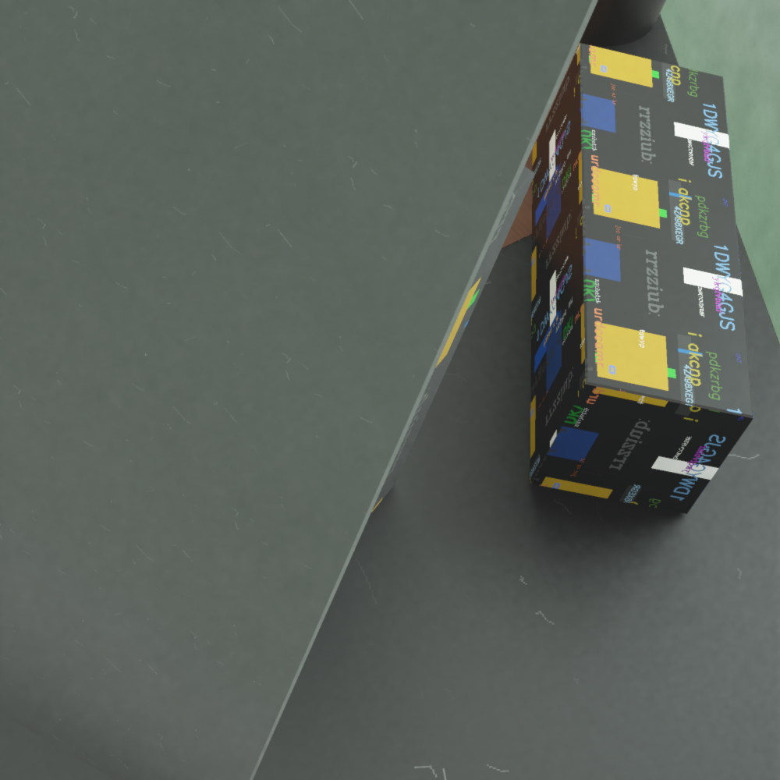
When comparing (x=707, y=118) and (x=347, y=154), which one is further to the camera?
(x=707, y=118)

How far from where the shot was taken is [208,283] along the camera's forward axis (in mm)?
388

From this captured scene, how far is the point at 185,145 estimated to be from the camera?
0.363 m

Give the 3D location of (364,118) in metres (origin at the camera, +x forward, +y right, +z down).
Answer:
(0.337, -0.005, -0.051)

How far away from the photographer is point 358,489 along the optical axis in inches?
16.32

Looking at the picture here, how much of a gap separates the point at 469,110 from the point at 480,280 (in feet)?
1.041

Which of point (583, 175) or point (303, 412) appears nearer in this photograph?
point (303, 412)

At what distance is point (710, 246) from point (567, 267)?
2.46 inches

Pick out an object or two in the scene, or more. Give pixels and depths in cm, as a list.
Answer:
- box (635, 285): 75.8 cm

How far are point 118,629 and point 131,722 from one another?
4.8 centimetres

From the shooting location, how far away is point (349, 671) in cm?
69.9

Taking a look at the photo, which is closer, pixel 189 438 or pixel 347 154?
pixel 347 154

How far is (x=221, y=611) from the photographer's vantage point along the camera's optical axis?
1.560ft

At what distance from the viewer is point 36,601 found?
0.516 meters

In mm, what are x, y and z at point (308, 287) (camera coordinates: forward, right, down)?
(375, -17, -21)

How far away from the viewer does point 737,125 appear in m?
1.617

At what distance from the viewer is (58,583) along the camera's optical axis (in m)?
0.503

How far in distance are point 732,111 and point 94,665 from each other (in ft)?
3.989
